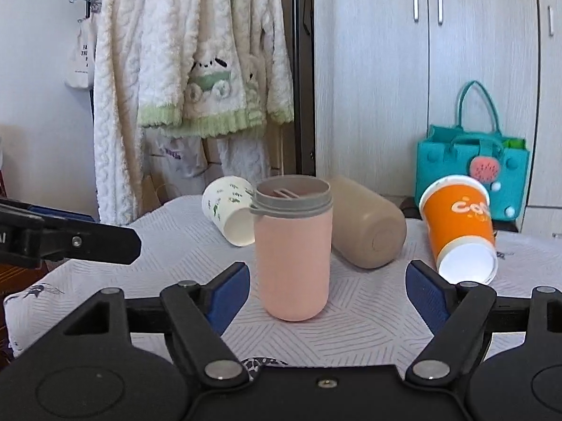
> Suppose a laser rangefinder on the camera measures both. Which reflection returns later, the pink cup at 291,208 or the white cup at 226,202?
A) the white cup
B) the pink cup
A
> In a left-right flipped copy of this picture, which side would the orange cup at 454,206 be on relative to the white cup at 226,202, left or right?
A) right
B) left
B
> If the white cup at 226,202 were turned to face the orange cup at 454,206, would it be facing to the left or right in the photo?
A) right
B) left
A
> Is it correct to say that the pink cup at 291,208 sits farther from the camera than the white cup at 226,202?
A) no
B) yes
A
